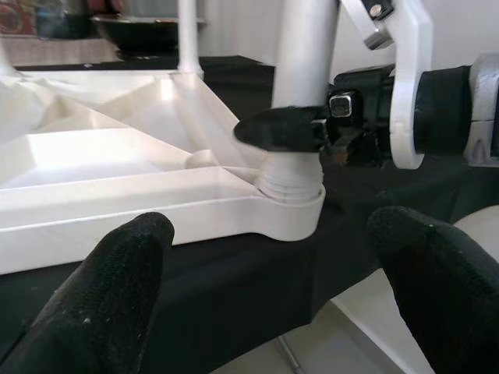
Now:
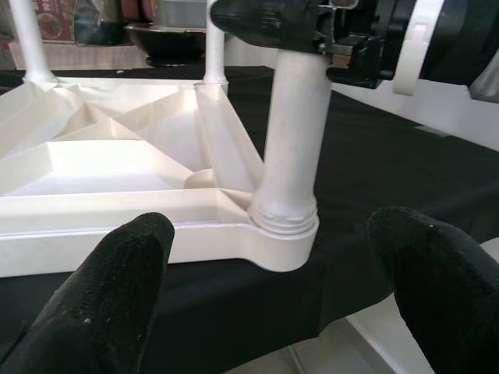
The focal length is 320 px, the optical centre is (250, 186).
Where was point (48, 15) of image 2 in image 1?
[6, 8]
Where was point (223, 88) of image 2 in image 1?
[199, 76]
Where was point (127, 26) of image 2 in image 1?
[93, 18]
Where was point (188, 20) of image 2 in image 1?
[158, 10]
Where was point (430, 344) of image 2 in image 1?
on the gripper
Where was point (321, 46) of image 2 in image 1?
moved
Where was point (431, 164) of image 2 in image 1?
hidden
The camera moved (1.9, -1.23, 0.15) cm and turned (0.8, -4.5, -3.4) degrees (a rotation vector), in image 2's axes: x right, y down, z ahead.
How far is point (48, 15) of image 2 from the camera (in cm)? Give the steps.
Match in image 1: (6, 8)
Lens distortion: small
Without the rotation = (6, 8) rotated by (-0.8, 4.5, 3.4) degrees = (55, 10)
Shift in x = 55 − 48 = 7 px, too small to triangulate
Estimated depth ≈ 96.0 cm
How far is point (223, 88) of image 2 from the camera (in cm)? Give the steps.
Match in image 1: (199, 76)
Lens distortion: small
Without the rotation = (199, 76) rotated by (-0.8, 4.5, 3.4) degrees = (231, 80)
Shift in x = 231 − 223 = 8 px, too small to triangulate
Estimated depth ≈ 57.8 cm
